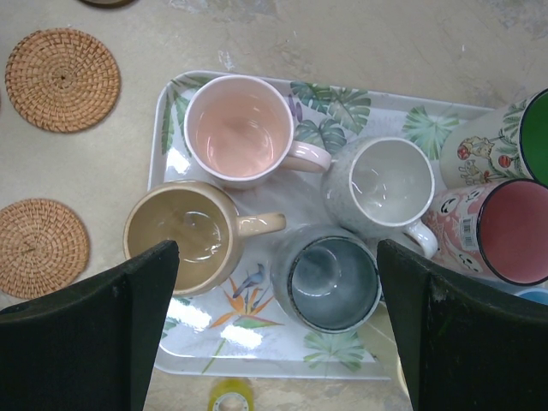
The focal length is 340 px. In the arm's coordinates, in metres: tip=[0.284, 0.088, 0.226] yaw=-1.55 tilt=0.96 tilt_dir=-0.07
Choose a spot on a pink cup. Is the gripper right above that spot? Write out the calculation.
Pink cup: at (490, 227)
Going straight down, the gripper lands at: (253, 237)
Offset right in the image ≈ 0.238 m
Offset up in the image ≈ 0.010 m
Image right, in the arm's axes = (cos(yaw), sin(yaw)) = (cos(-1.55), sin(-1.55)) = (0.021, -1.000)
Image up, in the arm's axes = (-sin(yaw), cos(yaw)) = (1.000, 0.021)
Move = offset right × image right + offset up × image up = 0.238 × (0.021, -1.000) + 0.010 × (1.000, 0.021) = (0.015, -0.238) m
Target = tip + move = (0.284, 0.088) + (0.015, -0.238) = (0.299, -0.150) m
Distance to move = √(0.015² + (-0.238)²) = 0.238 m
Lined up (within 0.02 m)? 0.238 ≥ 0.02, so no
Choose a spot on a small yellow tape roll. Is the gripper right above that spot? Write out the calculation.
Small yellow tape roll: at (233, 390)
Going straight down, the gripper lands at: (253, 237)
Offset right in the image ≈ -0.020 m
Offset up in the image ≈ -0.156 m
Image right, in the arm's axes = (cos(yaw), sin(yaw)) = (cos(-1.55), sin(-1.55)) = (0.021, -1.000)
Image up, in the arm's axes = (-sin(yaw), cos(yaw)) = (1.000, 0.021)
Move = offset right × image right + offset up × image up = -0.020 × (0.021, -1.000) + (-0.156) × (1.000, 0.021) = (-0.156, 0.017) m
Target = tip + move = (0.284, 0.088) + (-0.156, 0.017) = (0.128, 0.105) m
Distance to move = √((-0.156)² + 0.017²) = 0.157 m
Lined up (within 0.02 m)? 0.157 ≥ 0.02, so no
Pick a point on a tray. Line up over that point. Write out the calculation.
Tray: at (217, 334)
Going straight down, the gripper lands at: (253, 237)
Offset right in the image ≈ -0.036 m
Offset up in the image ≈ -0.100 m
Image right, in the arm's axes = (cos(yaw), sin(yaw)) = (cos(-1.55), sin(-1.55)) = (0.021, -1.000)
Image up, in the arm's axes = (-sin(yaw), cos(yaw)) = (1.000, 0.021)
Move = offset right × image right + offset up × image up = -0.036 × (0.021, -1.000) + (-0.100) × (1.000, 0.021) = (-0.101, 0.034) m
Target = tip + move = (0.284, 0.088) + (-0.101, 0.034) = (0.183, 0.122) m
Distance to move = √((-0.101)² + 0.034²) = 0.107 m
Lined up already (within 0.02 m)? 0.107 ≥ 0.02, so no
